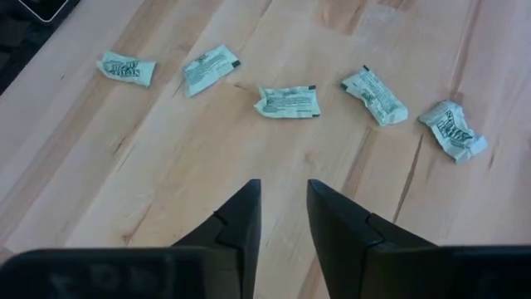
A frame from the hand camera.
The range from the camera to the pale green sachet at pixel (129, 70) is 249 mm.
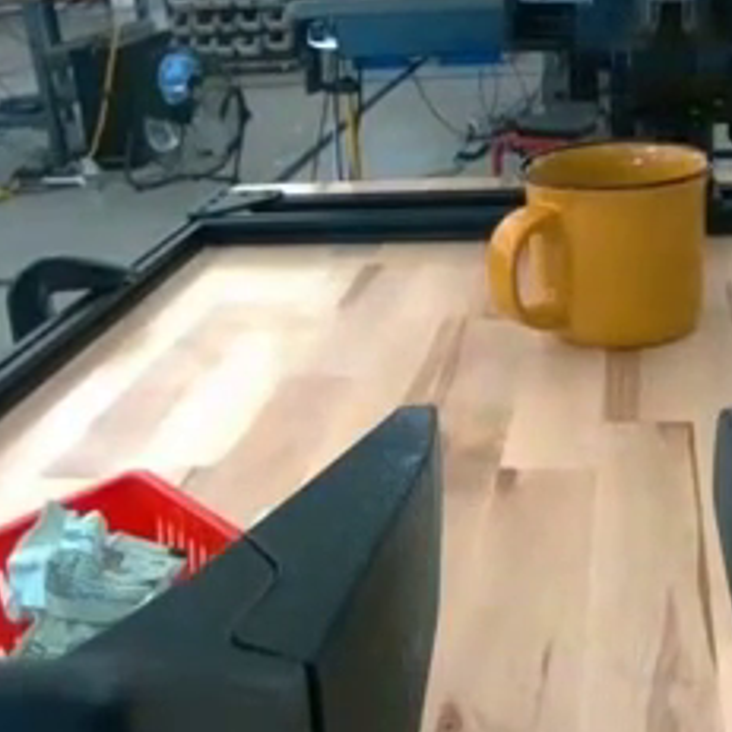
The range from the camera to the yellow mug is 553 mm.
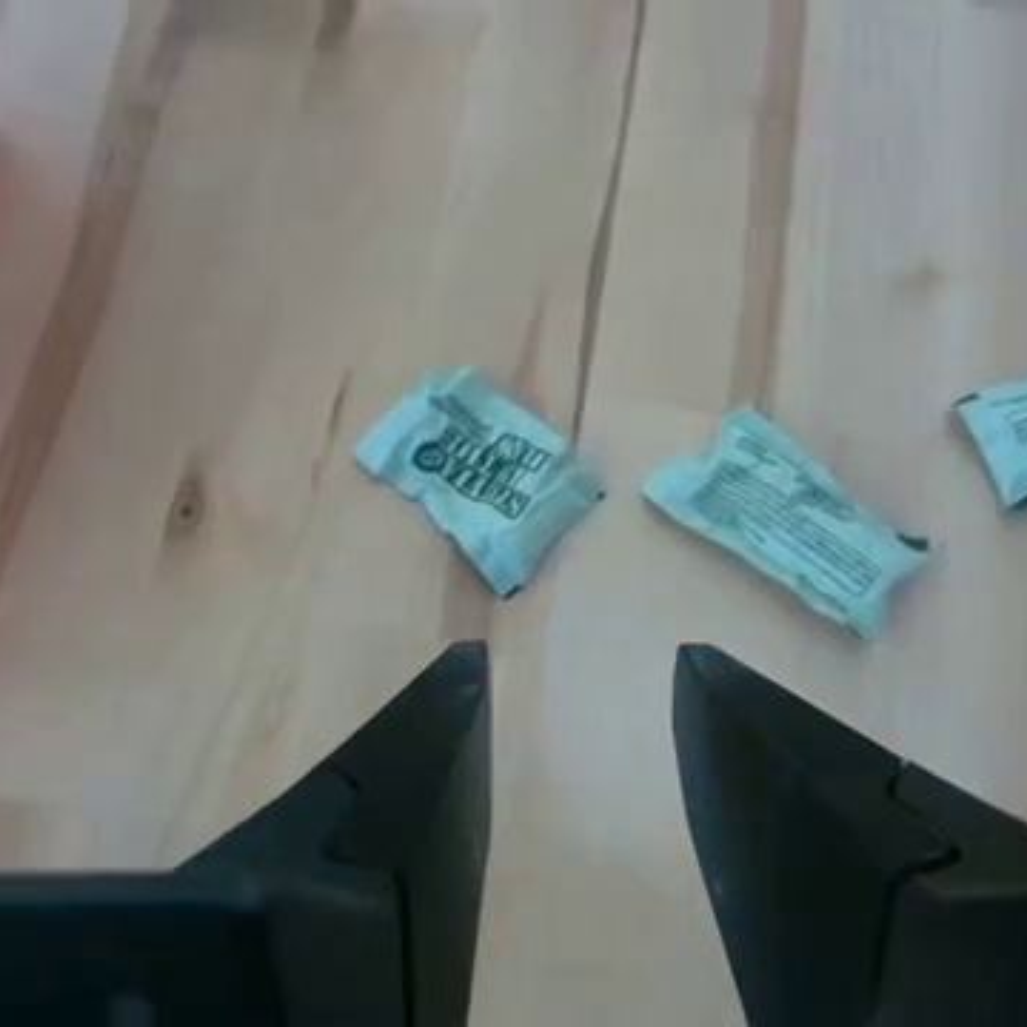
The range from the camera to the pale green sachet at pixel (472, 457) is 206 mm.
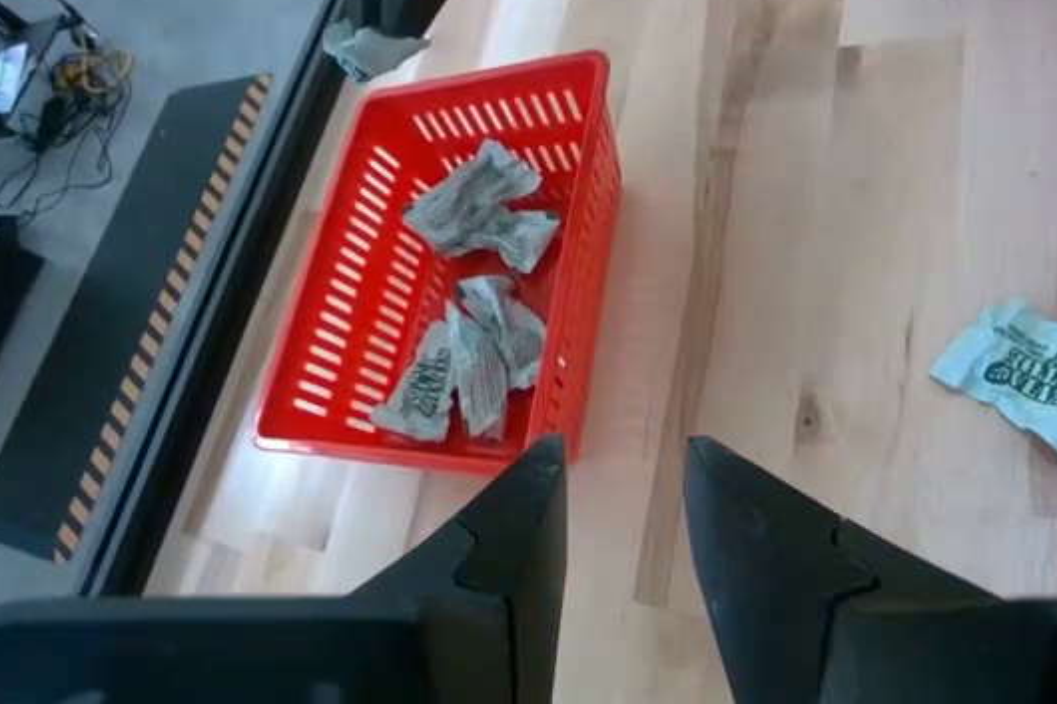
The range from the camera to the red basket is 271 mm.
